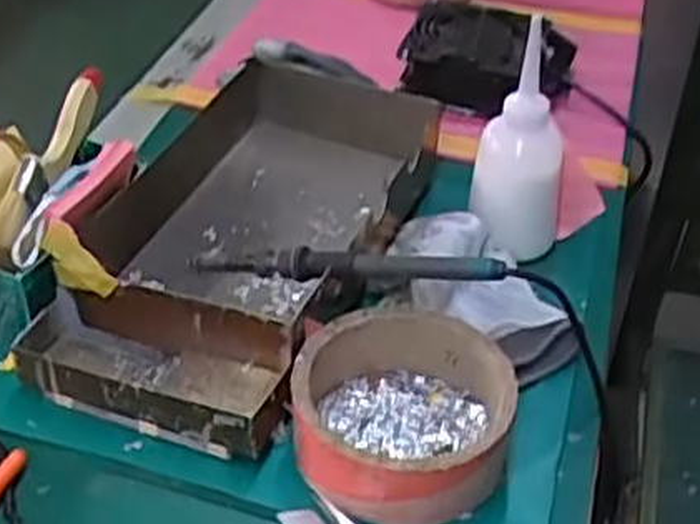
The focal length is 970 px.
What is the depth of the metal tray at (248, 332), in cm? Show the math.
Edges: (335, 76), (120, 425)
Real size parallel to the image plane ≈ 27.8 cm
Apparent size = √((335 - 120)² + (425 - 76)²) = 410 px
Depth = focal length · real size / apparent size = 970 · 27.8 / 410 = 65.8 cm
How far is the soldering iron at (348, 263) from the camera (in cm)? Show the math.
Edges: (188, 265), (508, 265)
Real size parallel to the image plane ≈ 19.3 cm
Apparent size = 508 - 188 = 320 px
Depth = focal length · real size / apparent size = 970 · 19.3 / 320 = 58.5 cm
